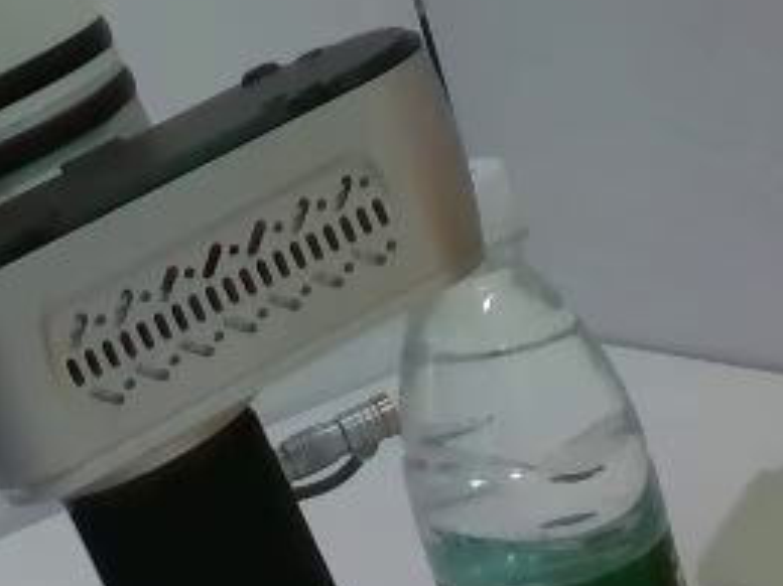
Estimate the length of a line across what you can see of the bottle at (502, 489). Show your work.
True size ≈ 5.8 cm
Edge pixels: (415, 516), (644, 448)
Size in pixels = sqrt((644 - 415)^2 + (516 - 448)^2) = 239 px
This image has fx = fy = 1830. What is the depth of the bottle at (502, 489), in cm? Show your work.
Distance from the camera = focal length * true size / size in pixels = 1830 * 5.8 / 239 = 44.4 cm
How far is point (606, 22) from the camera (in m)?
0.838
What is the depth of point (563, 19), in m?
0.866
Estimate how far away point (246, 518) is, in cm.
35.1
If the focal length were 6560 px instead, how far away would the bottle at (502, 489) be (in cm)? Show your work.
Distance from the camera = focal length * true size / size in pixels = 6560 * 5.8 / 239 = 159.2 cm
